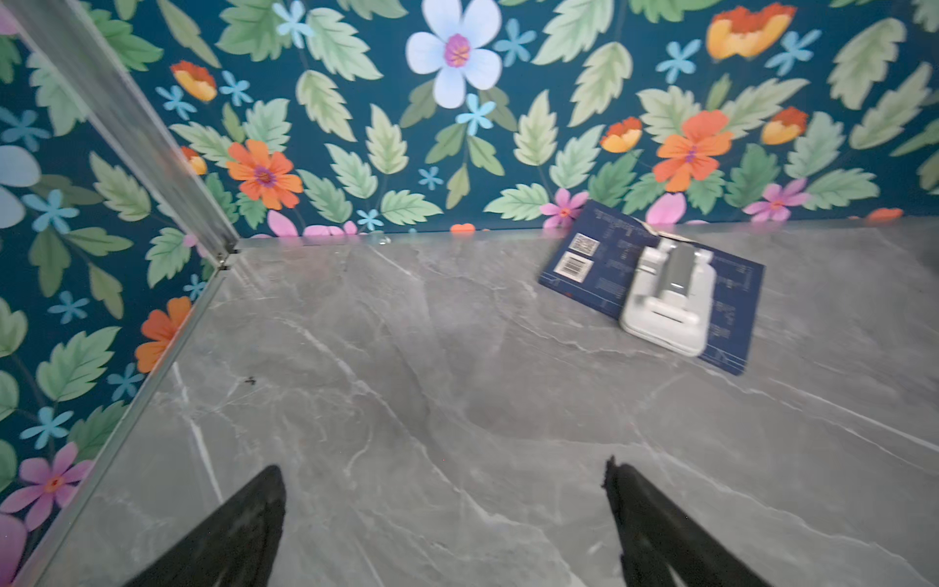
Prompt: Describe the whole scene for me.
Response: A grey marble-patterned surface is bordered by dark blue panels printed with bright flowers and leaves. Near the back, a small white device with a grey part on top rests on a flat dark blue printed item. Two dark gripper fingers reach in from the bottom edge.

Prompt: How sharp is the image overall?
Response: Slightly soft and blurry.

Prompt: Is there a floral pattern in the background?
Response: Yes, the backdrop is covered in colourful flowers and leaves.

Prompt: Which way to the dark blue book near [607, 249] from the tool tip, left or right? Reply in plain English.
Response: Relative to the gripper, the dark blue book near [607, 249] is on the right.

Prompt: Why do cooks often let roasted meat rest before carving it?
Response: Resting helps the meat hold on to more of its juices when it is cut.

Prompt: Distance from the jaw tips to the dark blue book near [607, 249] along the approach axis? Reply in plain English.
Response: The remaining forward travel before the fingers are even with the dark blue book near [607, 249] is 11.1in.

